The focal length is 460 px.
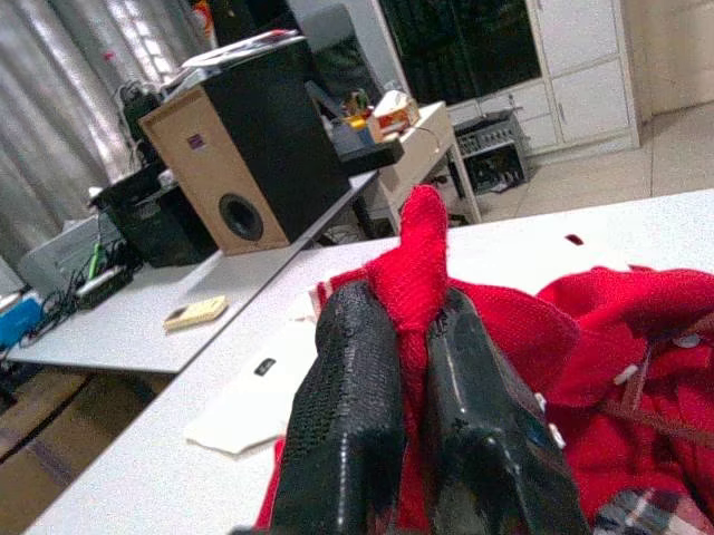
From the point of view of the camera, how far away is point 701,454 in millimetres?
193

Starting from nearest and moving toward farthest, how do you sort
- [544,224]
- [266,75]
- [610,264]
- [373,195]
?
[610,264], [544,224], [266,75], [373,195]

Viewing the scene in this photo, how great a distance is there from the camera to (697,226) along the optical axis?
1.463 ft

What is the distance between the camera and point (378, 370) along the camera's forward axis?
0.065m

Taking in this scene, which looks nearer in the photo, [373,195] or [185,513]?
[185,513]

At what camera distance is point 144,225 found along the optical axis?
1.052 meters

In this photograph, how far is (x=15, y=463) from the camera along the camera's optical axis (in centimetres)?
97.5

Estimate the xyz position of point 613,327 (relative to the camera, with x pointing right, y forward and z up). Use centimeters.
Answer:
(11.1, 19.1, -2.6)

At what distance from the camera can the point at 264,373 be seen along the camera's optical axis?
21.34 inches

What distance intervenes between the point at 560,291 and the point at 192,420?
1.502 ft

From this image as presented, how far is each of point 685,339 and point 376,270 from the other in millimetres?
200

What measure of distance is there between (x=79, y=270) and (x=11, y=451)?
44.4cm

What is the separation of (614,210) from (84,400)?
47.71 inches

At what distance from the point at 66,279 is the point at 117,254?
140mm

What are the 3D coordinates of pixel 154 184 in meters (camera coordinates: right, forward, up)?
(-0.474, 1.044, 0.193)

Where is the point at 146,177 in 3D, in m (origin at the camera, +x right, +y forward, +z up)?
(-0.488, 1.035, 0.207)

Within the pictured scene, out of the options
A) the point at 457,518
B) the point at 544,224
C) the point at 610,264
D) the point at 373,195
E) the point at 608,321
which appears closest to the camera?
the point at 457,518

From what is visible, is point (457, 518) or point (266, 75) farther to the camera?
point (266, 75)

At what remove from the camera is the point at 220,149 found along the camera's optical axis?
0.838 meters

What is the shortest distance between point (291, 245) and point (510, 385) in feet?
2.766

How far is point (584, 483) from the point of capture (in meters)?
0.206

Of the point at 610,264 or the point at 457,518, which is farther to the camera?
the point at 610,264

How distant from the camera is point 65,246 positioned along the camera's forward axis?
117.0cm
